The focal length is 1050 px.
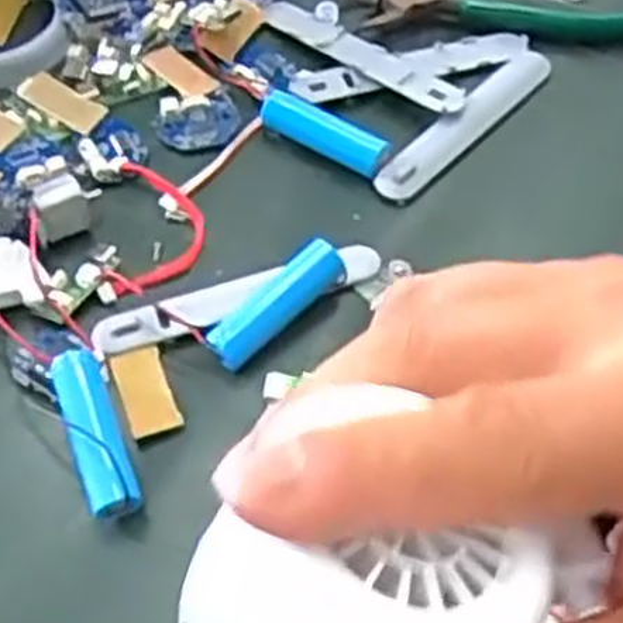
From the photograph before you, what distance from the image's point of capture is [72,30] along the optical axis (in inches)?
15.53

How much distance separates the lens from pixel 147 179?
365mm

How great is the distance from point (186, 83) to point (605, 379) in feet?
0.807

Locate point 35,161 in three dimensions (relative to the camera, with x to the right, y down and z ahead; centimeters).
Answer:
(-9.8, -5.3, 36.7)

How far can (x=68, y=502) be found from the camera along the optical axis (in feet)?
0.982

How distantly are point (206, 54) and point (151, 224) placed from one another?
81 millimetres

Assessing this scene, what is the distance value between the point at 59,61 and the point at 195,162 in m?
0.072

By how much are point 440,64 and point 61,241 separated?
0.158 meters

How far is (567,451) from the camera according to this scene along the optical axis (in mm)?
177

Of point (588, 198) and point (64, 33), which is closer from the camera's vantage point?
point (64, 33)

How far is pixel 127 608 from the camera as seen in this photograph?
28.3 centimetres

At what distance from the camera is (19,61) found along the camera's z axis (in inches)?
15.23

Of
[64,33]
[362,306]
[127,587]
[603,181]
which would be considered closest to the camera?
[127,587]

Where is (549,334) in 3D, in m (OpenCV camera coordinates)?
(0.047, 0.005, 0.210)

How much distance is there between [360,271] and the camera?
1.138ft

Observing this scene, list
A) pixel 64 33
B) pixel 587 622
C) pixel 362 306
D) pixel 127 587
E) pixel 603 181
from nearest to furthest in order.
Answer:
pixel 587 622, pixel 127 587, pixel 362 306, pixel 64 33, pixel 603 181

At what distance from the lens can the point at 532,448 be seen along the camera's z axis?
176 millimetres

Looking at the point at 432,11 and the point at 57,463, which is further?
the point at 432,11

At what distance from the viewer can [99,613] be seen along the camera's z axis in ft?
0.926

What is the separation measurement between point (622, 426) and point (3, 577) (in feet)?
0.597

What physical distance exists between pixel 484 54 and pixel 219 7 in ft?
0.341

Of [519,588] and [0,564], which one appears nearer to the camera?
[519,588]

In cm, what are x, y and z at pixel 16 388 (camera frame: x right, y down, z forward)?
(-9.0, 2.4, 31.8)
